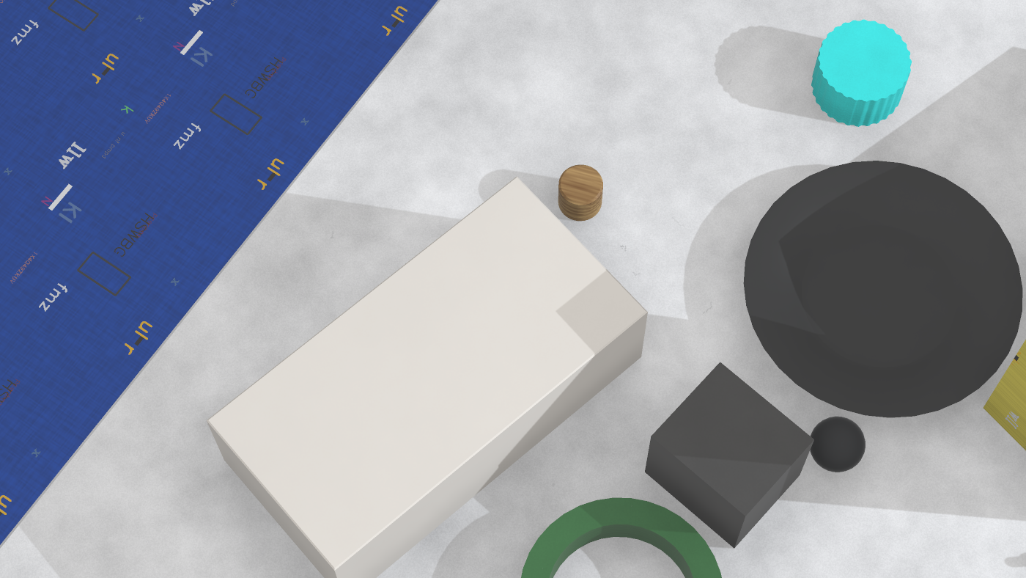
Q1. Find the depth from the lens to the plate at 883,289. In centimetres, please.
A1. around 111.8 cm

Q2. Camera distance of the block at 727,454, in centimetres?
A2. around 102.4 cm

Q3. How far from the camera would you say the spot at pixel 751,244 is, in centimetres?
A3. around 111.5 cm

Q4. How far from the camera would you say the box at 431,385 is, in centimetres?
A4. around 103.1 cm

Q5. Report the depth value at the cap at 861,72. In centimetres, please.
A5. around 114.0 cm

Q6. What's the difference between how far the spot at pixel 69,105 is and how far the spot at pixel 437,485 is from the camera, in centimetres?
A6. around 102.0 cm

